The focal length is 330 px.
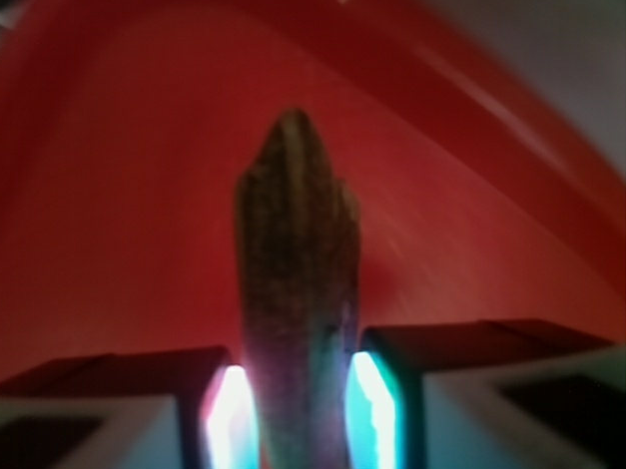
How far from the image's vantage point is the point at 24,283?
98 mm

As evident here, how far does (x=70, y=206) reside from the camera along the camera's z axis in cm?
9.5

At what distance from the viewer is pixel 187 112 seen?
3.67 inches

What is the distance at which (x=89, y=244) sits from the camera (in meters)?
0.097

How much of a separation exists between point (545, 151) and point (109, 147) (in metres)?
0.130

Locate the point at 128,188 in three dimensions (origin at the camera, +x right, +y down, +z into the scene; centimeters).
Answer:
(-5.5, -1.4, 9.5)

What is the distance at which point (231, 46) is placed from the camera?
0.301ft

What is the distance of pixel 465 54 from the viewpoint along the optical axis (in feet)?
0.305

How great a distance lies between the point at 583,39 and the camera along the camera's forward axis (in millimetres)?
92

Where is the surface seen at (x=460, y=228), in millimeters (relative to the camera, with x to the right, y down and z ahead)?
(44, -2, 100)

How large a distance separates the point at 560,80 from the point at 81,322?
16.7 centimetres

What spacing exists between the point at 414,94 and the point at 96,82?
9.3cm

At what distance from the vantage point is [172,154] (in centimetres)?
9.5

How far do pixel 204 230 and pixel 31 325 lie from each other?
0.231 feet

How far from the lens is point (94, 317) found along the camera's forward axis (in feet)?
0.328

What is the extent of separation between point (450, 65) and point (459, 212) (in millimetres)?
42

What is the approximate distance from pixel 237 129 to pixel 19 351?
0.354 feet

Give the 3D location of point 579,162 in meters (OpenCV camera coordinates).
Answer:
(0.081, -0.022, 0.097)
